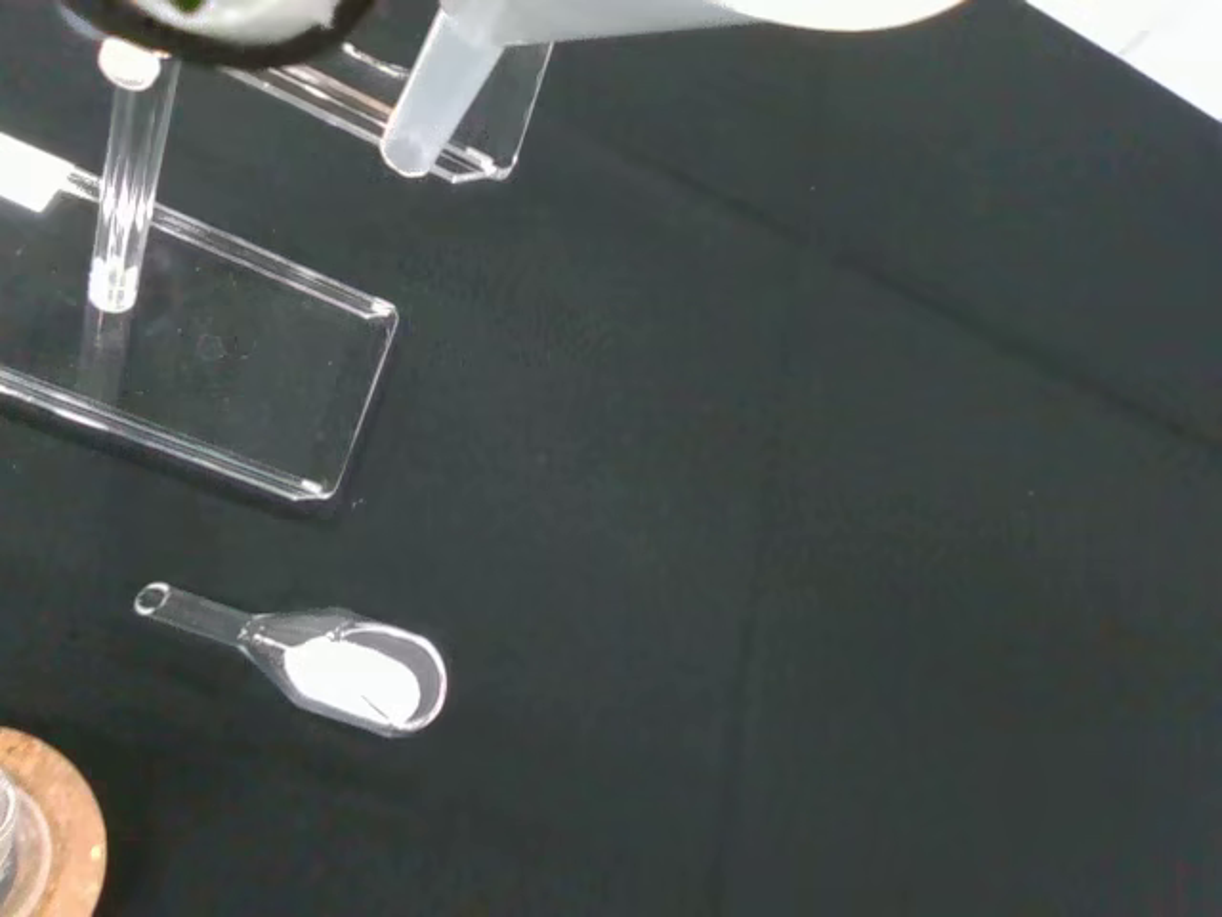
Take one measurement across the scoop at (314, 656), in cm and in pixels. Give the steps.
Physical size ≈ 11.0 cm
Edge pixels: (135, 597), (445, 700)
Size in pixels = sqrt((445 - 135)^2 + (700 - 597)^2) = 327 px
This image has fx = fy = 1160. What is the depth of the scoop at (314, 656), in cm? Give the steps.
Depth = focal length * physical size / size in pixels = 1160 * 11.0 / 327 = 39.0 cm
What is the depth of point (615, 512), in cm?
50.1
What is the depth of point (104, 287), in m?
0.430
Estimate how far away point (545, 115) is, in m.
0.589
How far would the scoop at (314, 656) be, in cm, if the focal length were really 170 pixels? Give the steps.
Depth = focal length * physical size / size in pixels = 170 * 11.0 / 327 = 5.7 cm
